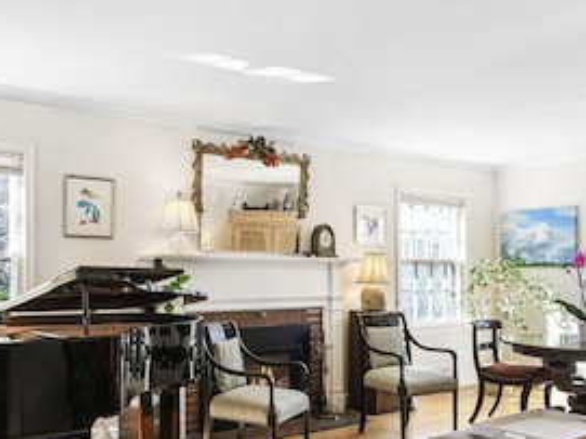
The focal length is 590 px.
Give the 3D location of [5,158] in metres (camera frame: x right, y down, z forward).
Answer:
(-1.90, -0.40, 3.71)

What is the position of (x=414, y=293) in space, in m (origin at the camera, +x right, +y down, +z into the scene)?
(1.20, 0.80, 6.44)

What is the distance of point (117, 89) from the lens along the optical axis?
389cm

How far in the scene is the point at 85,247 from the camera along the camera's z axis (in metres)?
3.98

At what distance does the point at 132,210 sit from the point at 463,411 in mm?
3523

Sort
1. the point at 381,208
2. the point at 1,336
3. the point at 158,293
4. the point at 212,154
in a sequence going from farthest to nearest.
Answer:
the point at 381,208
the point at 212,154
the point at 158,293
the point at 1,336

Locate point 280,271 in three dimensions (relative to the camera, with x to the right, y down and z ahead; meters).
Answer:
(-0.14, 0.46, 5.06)

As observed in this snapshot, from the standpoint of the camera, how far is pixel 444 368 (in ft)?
20.5

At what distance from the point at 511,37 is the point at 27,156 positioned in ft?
9.60

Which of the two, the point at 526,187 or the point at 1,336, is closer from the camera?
the point at 1,336

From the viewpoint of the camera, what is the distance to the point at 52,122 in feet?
12.9

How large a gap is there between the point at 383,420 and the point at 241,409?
202 cm

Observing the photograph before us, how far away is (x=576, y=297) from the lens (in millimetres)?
6584

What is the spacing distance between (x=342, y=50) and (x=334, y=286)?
7.99 ft

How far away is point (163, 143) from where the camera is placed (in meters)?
4.54

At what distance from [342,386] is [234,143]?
2.40 metres

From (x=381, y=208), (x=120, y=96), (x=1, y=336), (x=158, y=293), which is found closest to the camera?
(x=1, y=336)

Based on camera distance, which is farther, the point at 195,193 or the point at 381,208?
the point at 381,208

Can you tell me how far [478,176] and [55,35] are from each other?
524 cm

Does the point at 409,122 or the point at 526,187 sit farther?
the point at 526,187

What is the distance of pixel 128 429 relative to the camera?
12.4ft

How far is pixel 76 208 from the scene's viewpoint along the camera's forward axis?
3.96 m

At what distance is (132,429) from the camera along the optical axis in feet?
12.3
